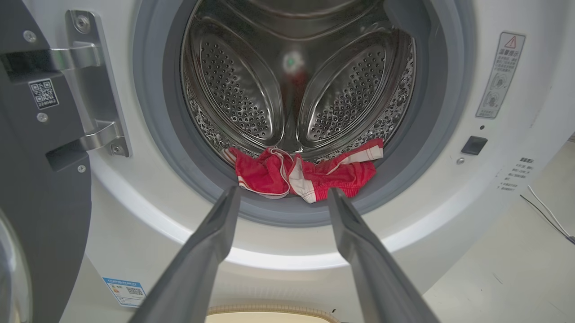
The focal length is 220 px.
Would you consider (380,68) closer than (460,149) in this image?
No

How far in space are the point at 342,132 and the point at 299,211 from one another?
350 mm

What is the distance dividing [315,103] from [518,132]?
0.38 metres

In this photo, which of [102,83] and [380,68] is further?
[380,68]

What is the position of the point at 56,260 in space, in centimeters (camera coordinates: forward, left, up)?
(18.2, 20.1, -9.3)

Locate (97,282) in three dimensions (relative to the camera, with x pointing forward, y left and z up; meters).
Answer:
(0.328, 0.293, -0.198)

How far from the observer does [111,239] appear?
0.27 meters

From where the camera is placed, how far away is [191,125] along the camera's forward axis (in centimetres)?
27.5

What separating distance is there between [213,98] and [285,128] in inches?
7.50

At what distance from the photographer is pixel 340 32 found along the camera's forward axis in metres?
0.45

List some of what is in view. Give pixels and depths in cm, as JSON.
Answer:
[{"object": "door", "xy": [45, 202], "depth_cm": 16.5}, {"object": "metal hinge", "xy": [95, 89], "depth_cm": 19.3}]

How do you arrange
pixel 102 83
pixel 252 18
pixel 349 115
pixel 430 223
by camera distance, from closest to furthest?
pixel 102 83 < pixel 430 223 < pixel 252 18 < pixel 349 115

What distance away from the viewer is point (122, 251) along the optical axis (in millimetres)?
282

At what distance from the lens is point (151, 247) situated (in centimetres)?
27.7

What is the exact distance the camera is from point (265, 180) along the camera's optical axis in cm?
29.1

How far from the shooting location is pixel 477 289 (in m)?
0.65

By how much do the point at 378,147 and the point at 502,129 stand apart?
12.3cm

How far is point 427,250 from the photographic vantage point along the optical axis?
313mm
